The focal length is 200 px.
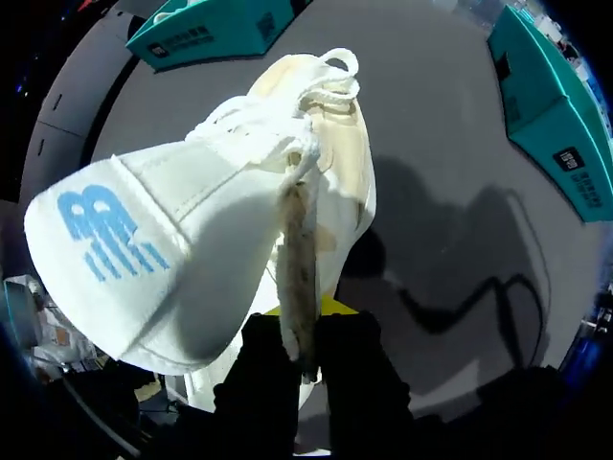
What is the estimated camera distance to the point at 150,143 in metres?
0.278

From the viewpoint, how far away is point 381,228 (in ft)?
0.665

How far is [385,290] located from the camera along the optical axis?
198 millimetres

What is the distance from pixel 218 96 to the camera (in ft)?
0.825

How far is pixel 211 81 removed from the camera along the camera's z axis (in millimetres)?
258

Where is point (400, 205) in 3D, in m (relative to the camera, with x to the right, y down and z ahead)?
(0.095, -0.016, 0.200)

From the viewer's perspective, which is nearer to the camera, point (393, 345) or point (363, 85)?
point (393, 345)

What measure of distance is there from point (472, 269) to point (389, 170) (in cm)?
15.7

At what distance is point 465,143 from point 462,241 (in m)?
0.122

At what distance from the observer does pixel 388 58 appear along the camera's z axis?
0.680 ft

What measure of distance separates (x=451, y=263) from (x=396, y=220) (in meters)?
0.085

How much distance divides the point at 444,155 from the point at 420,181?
1.98 inches

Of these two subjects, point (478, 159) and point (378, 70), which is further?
point (378, 70)

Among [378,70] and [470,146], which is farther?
[378,70]

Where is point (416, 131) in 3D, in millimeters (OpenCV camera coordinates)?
(123, -104, 199)

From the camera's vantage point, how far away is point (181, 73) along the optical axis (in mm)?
280

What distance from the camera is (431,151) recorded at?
19.5 centimetres
